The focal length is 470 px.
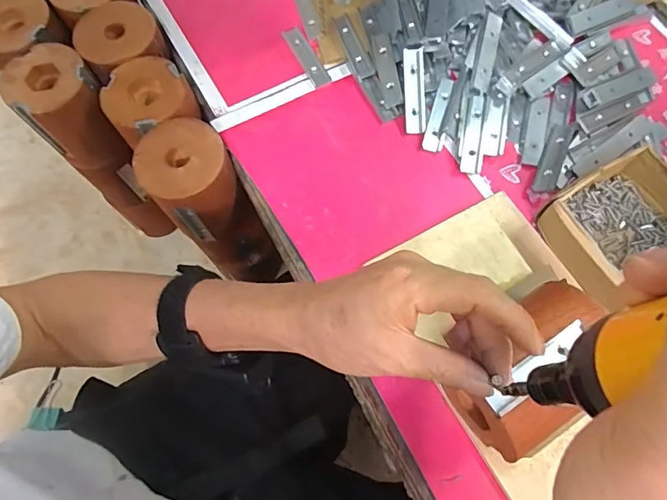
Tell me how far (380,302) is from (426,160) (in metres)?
0.23

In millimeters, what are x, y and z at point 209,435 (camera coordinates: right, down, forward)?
(-113, 170, 425)

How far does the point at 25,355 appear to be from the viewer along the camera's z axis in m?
0.34

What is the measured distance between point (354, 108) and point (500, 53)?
6.18 inches

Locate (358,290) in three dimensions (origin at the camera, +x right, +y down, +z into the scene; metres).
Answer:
(0.014, 0.022, 0.254)

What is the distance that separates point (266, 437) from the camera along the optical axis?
444mm

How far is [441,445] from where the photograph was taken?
34.5 centimetres

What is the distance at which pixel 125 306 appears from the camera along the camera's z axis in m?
0.32

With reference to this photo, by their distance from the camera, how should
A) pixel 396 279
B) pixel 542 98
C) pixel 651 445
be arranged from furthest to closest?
1. pixel 542 98
2. pixel 396 279
3. pixel 651 445

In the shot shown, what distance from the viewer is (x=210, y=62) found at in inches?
19.51

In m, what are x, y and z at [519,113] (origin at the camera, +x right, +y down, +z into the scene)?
(0.180, -0.132, 0.457)

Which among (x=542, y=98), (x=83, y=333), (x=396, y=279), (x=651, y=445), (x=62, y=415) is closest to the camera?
(x=651, y=445)

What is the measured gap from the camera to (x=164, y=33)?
19.53 inches

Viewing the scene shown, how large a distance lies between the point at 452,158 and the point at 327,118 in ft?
0.41

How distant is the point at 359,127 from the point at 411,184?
0.258 ft

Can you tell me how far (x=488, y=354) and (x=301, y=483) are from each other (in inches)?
10.95

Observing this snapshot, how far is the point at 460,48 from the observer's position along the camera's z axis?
0.47 metres

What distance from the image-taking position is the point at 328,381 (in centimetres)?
55.5

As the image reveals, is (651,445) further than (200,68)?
No

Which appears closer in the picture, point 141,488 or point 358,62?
point 141,488

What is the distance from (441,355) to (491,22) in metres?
0.36

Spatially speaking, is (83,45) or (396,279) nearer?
(396,279)

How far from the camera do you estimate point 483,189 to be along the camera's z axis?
1.395 feet
